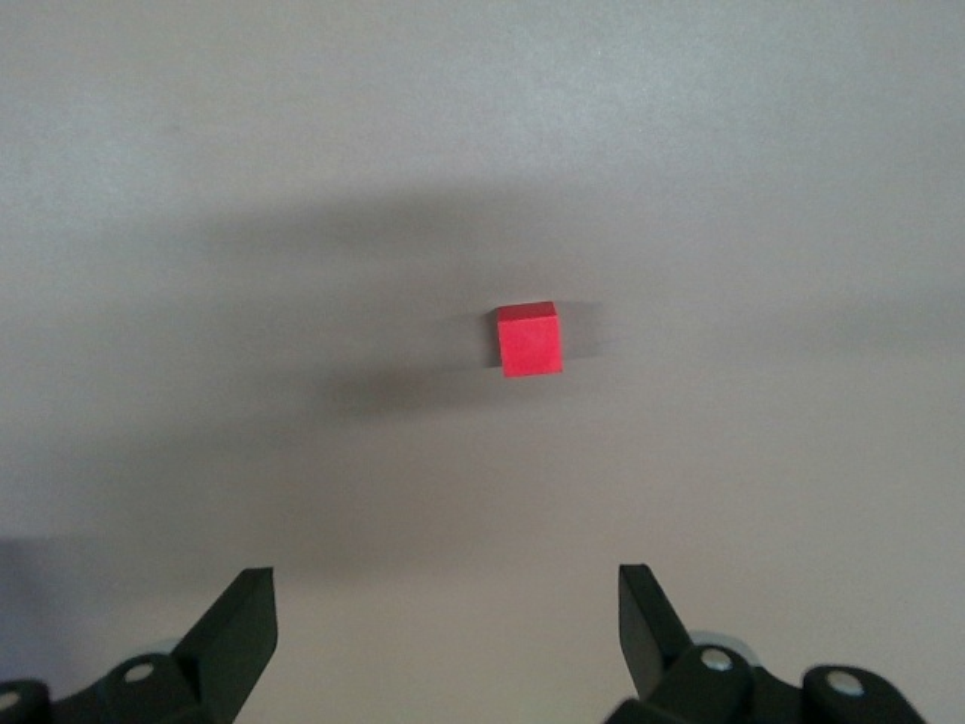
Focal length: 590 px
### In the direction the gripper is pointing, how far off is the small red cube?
7.3 inches

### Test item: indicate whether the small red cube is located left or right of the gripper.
Right

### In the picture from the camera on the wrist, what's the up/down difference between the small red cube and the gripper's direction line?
1.9 inches up

